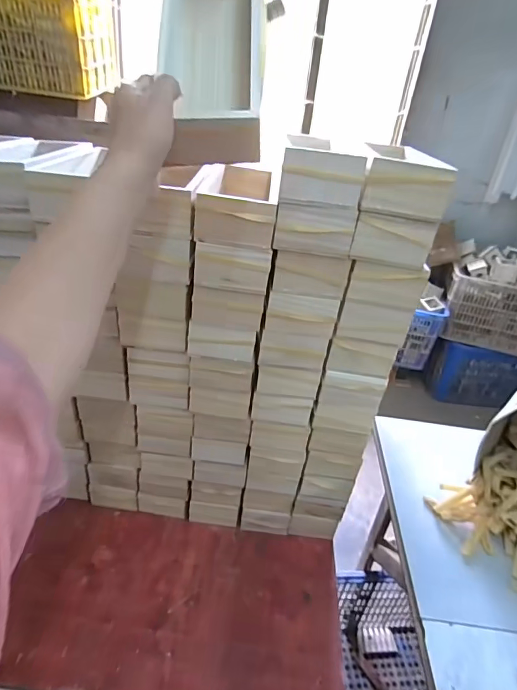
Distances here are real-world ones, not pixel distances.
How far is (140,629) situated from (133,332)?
20.05 inches

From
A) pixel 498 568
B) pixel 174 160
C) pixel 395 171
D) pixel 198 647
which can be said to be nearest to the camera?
pixel 174 160

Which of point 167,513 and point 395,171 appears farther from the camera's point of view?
point 167,513

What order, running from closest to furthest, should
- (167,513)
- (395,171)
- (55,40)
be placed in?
(395,171)
(167,513)
(55,40)

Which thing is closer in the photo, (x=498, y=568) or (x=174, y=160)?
(x=174, y=160)

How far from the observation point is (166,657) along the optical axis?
2.210 ft

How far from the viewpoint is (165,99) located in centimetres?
35.5

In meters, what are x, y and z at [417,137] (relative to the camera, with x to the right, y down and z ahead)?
(0.732, -0.957, 1.899)

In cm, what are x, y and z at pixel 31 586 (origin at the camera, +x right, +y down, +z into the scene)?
(-41.3, 43.9, 74.9)

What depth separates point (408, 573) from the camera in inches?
23.42

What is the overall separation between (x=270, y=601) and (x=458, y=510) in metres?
0.383

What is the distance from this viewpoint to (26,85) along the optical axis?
153.5cm

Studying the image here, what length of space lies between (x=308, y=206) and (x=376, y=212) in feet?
0.276

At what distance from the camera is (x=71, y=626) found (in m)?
0.689

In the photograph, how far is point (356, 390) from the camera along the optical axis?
66.5 centimetres

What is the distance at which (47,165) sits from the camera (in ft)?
1.775

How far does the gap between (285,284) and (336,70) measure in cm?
169.2

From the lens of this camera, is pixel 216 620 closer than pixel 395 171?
No

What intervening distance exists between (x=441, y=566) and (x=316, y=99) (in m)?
1.912

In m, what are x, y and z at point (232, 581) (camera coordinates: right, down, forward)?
(-0.050, 0.454, 0.790)

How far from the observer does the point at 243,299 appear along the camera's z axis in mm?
583

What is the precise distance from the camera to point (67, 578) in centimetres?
75.8

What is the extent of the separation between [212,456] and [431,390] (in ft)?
5.583
